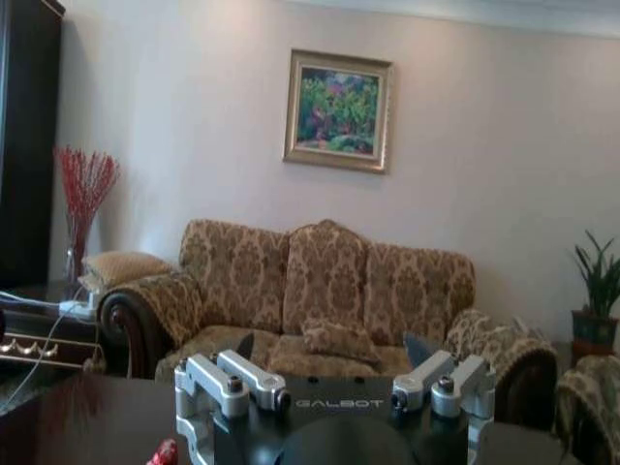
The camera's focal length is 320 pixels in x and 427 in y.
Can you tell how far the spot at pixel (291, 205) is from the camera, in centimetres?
247.5 centimetres
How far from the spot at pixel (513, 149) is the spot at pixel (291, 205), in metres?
1.800 metres
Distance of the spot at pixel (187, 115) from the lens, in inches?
97.0 inches
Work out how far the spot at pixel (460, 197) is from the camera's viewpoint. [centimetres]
247.7 centimetres
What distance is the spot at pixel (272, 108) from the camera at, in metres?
2.471 metres
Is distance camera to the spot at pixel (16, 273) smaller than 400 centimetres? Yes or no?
yes
